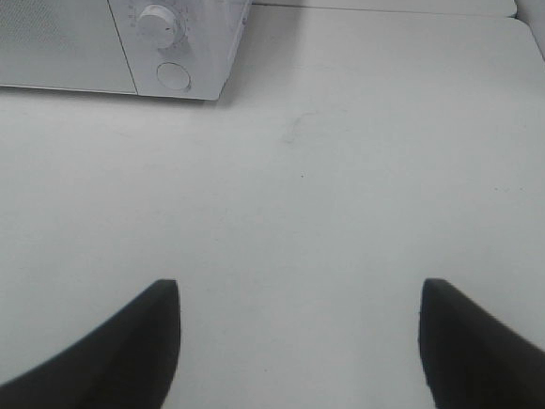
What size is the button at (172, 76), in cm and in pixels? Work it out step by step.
Actual span ≈ 3.5 cm
Endpoints: (157, 76), (189, 76)
Span in the image = 189 - 157 = 32 px
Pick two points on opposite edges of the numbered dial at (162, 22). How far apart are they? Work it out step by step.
Actual span ≈ 3.7 cm
Endpoints: (149, 41), (172, 10)
Span in the image = √((172 - 149)² + (41 - 10)²) = 39 px
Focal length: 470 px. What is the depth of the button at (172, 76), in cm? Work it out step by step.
Depth = focal length × actual span / span in the image = 470 × 3.5 / 32 = 51.4 cm
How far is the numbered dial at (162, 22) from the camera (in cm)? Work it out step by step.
Depth = focal length × actual span / span in the image = 470 × 3.7 / 39 = 44.6 cm
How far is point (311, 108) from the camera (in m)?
0.538
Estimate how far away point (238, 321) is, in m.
0.370
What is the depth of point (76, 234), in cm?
42.3
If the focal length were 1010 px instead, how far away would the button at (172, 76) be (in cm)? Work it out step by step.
Depth = focal length × actual span / span in the image = 1010 × 3.5 / 32 = 110.5 cm
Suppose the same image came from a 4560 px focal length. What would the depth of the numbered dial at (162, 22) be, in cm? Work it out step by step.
Depth = focal length × actual span / span in the image = 4560 × 3.7 / 39 = 432.6 cm
